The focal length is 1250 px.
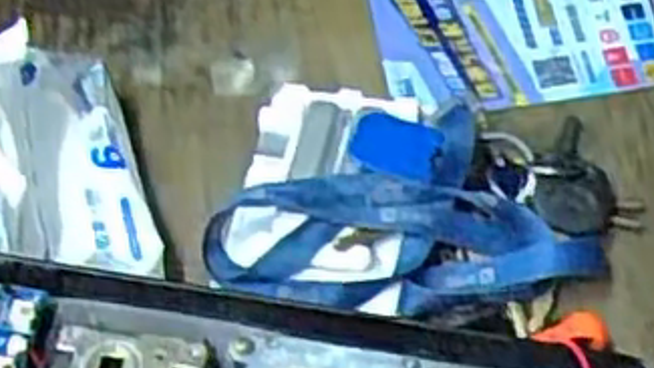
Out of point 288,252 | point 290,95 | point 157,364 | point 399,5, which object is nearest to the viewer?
point 157,364

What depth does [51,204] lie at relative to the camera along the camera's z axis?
21.42 inches

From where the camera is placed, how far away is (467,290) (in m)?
0.513

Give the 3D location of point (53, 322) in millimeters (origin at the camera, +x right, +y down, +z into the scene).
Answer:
(-102, 52, 472)

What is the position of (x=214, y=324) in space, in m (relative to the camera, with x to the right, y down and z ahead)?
(-0.042, 0.053, 0.475)

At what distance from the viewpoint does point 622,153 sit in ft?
1.855

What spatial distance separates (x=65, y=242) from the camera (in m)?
0.534

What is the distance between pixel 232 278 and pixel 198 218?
0.151 feet

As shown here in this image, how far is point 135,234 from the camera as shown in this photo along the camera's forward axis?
541 millimetres

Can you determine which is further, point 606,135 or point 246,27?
point 246,27

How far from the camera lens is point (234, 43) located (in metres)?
0.647

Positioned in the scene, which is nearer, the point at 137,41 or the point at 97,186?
the point at 97,186

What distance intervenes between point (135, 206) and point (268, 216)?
0.060 m

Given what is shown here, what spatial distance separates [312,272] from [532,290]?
9.1 cm

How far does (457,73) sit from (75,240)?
0.663 feet

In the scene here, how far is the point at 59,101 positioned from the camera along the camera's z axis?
1.926ft

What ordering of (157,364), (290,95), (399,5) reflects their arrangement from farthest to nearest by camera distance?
(399,5) > (290,95) > (157,364)

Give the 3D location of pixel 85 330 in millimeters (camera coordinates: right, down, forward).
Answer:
(-89, 54, 468)

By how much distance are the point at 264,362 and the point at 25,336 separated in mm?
90

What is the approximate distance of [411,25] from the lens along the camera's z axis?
63.4 centimetres

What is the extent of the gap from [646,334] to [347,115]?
16.6cm

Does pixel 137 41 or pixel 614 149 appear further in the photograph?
pixel 137 41

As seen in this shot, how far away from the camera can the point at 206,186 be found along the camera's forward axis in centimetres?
56.5
